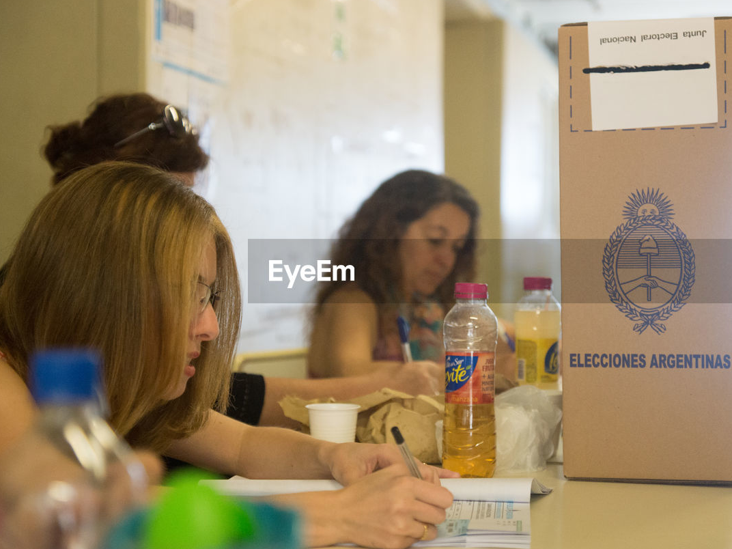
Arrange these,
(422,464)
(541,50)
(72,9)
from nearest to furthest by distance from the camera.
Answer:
1. (422,464)
2. (72,9)
3. (541,50)

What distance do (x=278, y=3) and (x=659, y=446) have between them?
1.95m

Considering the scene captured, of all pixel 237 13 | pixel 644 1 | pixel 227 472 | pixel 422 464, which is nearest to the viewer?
pixel 422 464

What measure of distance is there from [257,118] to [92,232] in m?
1.62

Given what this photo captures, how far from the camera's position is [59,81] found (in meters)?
1.80

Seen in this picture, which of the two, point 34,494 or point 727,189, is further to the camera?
point 727,189

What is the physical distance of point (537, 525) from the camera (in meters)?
0.84

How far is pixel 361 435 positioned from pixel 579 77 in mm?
586

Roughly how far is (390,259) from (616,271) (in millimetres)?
1338

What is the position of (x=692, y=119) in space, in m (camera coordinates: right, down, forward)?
(0.41, -0.19, 1.01)

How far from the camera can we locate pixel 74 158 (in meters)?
1.50

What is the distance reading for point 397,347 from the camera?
225cm

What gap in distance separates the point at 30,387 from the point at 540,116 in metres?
5.93

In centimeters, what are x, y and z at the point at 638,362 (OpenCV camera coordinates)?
(34, 11, 102)

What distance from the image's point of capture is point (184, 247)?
87 cm

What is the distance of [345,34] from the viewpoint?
10.1 feet

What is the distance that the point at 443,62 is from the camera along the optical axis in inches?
184

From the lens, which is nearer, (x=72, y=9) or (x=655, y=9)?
(x=72, y=9)

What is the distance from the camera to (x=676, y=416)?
101 cm

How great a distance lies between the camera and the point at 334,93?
9.73 feet

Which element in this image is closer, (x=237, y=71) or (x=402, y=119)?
(x=237, y=71)

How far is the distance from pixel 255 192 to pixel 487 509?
1.69m

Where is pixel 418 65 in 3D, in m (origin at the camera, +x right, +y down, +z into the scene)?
(0.25, -0.99, 3.84)
